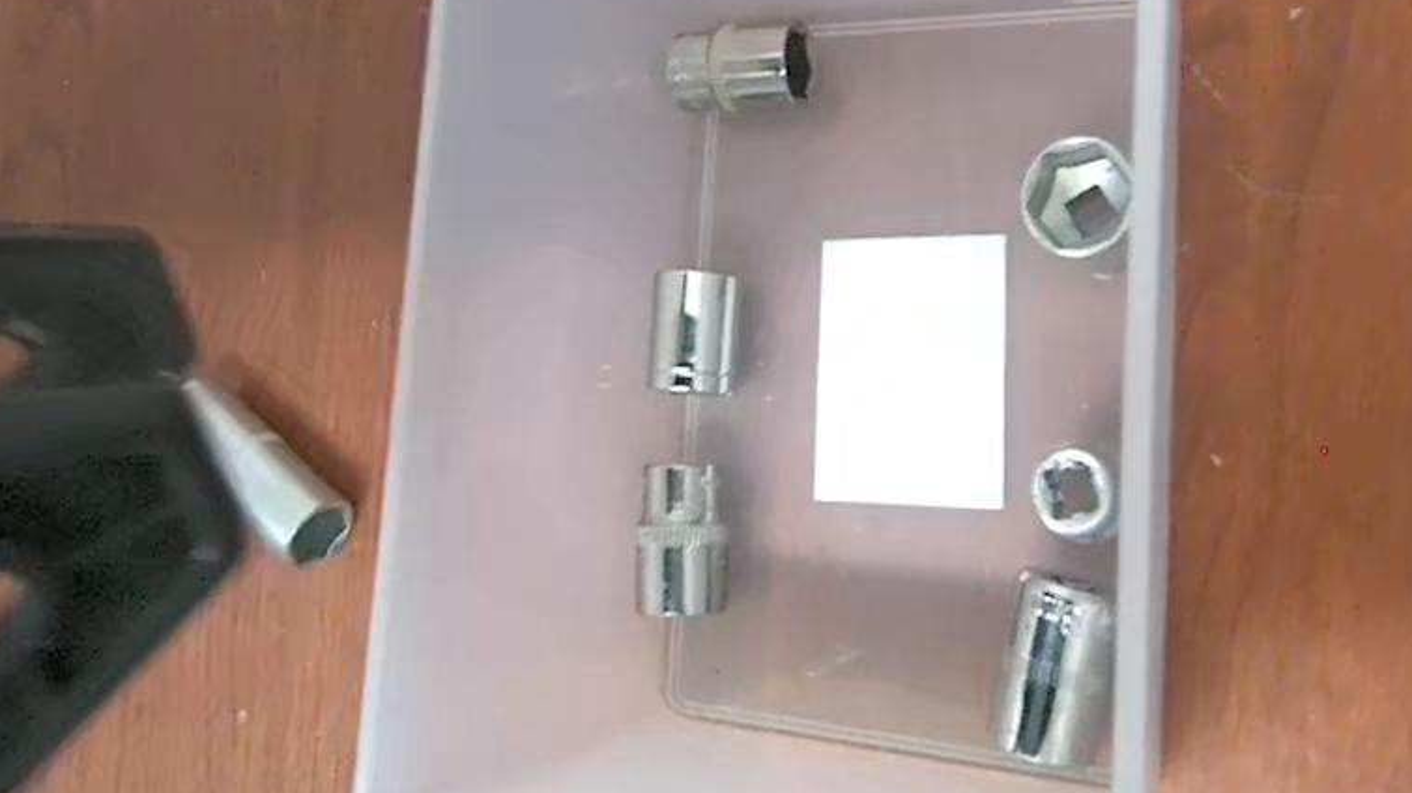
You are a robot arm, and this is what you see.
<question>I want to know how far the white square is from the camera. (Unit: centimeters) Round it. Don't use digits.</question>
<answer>twenty-three centimetres</answer>
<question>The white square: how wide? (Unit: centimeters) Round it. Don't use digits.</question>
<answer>four centimetres</answer>
